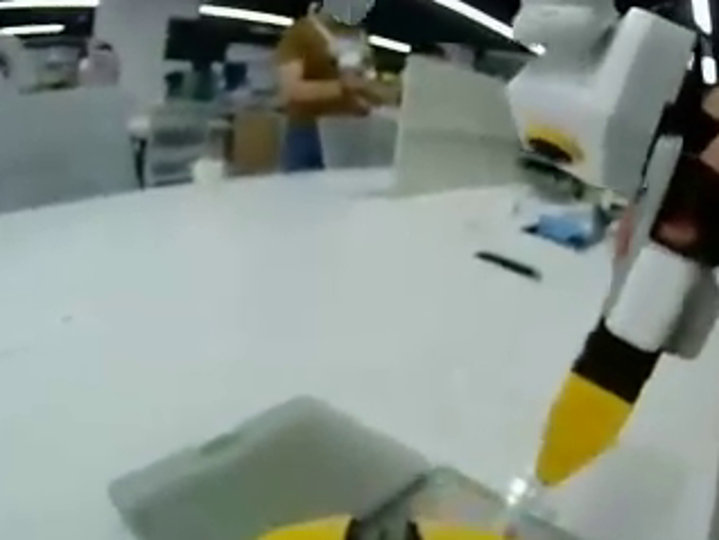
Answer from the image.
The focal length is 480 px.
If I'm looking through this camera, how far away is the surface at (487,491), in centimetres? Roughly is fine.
Around 25 centimetres
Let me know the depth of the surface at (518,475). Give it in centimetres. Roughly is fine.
Around 32 centimetres
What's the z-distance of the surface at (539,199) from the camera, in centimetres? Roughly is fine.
Around 147 centimetres
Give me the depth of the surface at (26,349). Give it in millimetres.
Around 395 millimetres
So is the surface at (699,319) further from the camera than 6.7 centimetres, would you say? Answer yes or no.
Yes
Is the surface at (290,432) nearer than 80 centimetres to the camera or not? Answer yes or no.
Yes
